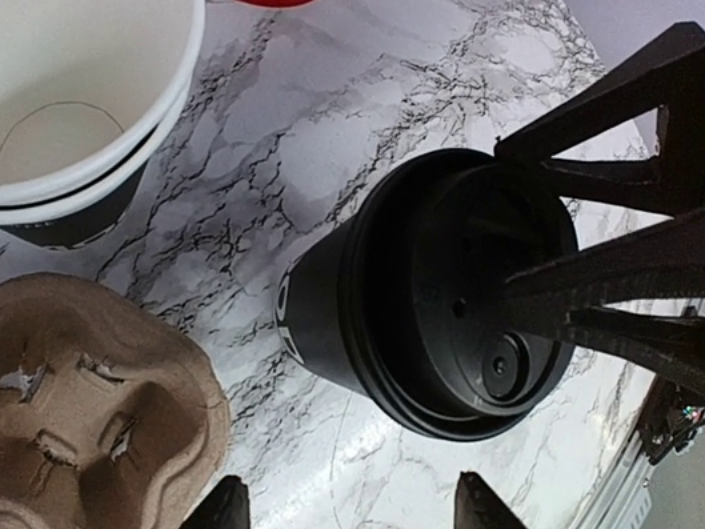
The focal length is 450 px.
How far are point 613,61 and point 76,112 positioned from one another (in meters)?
0.530

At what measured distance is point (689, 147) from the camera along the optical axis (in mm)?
112

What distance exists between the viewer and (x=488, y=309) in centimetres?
11.7

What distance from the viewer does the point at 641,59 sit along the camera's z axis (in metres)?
0.103

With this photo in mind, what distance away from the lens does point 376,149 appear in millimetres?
255

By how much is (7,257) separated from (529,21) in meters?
0.444

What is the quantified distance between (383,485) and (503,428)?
12.4 cm

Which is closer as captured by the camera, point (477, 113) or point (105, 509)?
point (105, 509)

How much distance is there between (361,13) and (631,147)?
0.339 metres

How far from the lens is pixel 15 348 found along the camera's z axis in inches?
5.19

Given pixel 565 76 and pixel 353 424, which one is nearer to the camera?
pixel 353 424

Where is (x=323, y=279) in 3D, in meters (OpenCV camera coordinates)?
(-0.009, 0.004, 0.132)

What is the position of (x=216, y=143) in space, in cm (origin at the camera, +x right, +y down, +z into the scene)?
(-6.8, -6.0, 21.2)

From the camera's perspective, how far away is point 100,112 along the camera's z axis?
0.550 ft

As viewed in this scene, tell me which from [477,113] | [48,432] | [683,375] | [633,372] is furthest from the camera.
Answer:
[633,372]

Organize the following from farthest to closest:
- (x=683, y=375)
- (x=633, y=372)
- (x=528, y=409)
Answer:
(x=633, y=372) → (x=528, y=409) → (x=683, y=375)

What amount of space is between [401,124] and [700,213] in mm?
214

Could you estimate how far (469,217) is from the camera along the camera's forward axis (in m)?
0.117

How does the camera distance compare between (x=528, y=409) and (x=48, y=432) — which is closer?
(x=528, y=409)

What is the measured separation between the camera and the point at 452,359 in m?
0.108

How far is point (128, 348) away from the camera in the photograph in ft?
0.464

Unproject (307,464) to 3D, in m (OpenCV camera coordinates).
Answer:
(-0.022, 0.099, 0.208)
